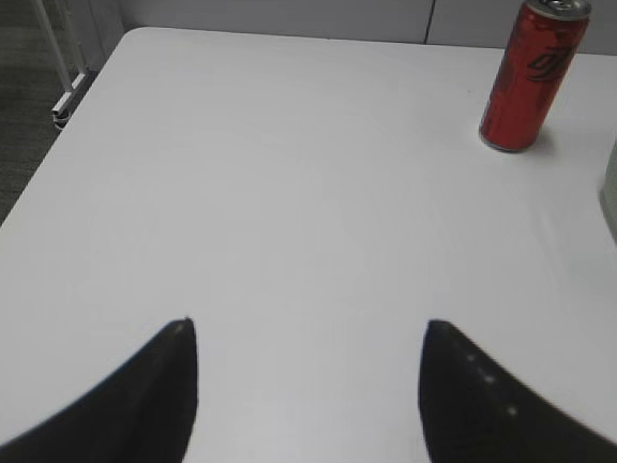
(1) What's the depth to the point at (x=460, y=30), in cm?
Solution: I'd estimate 65.5 centimeters.
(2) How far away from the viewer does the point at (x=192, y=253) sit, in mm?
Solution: About 441 millimeters from the camera.
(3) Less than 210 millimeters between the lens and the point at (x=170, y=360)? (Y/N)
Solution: Y.
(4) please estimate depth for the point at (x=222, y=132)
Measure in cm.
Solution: It's about 54.8 centimeters away.
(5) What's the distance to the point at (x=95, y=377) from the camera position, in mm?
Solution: Somewhere near 367 millimeters.
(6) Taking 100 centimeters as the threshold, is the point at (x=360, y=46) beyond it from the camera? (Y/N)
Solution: N.
